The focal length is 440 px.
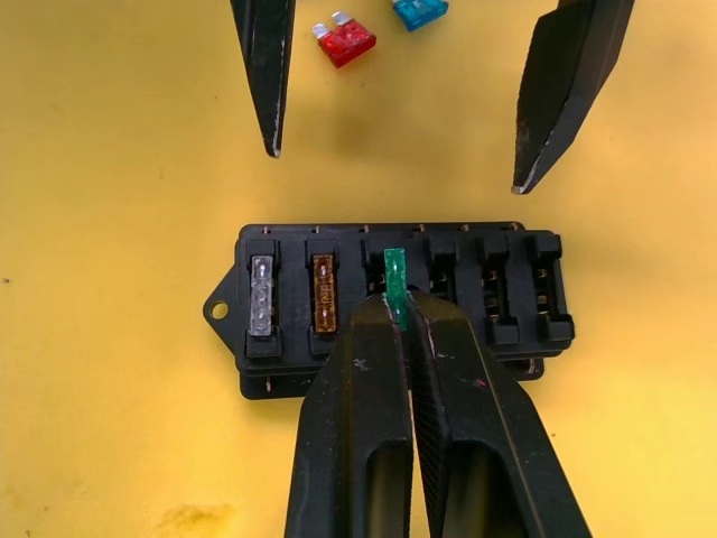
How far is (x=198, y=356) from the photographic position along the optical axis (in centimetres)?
12.9

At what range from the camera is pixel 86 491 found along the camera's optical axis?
11.6cm

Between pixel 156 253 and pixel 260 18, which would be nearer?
pixel 260 18

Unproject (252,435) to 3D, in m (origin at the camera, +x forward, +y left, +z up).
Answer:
(0.126, 0.031, -0.049)

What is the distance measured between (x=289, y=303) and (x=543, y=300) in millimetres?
73

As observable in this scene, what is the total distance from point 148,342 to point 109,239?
0.03m

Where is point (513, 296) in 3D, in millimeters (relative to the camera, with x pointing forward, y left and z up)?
(124, -44, -9)

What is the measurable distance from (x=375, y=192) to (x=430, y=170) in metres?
0.02

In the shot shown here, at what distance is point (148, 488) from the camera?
11.9 cm

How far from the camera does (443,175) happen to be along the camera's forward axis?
0.502ft

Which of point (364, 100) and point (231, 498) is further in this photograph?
point (364, 100)

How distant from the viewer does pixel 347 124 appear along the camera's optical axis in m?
0.15

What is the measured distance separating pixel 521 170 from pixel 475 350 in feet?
0.24

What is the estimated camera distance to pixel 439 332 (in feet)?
0.24

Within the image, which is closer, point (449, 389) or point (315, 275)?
point (449, 389)

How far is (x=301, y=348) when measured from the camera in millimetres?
115

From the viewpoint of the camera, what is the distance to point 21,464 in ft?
0.38

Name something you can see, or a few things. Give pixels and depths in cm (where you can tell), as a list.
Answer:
- brown fuse (323,295): 11.5 cm
- green fuse (393,285): 10.3 cm
- fuse box (359,290)
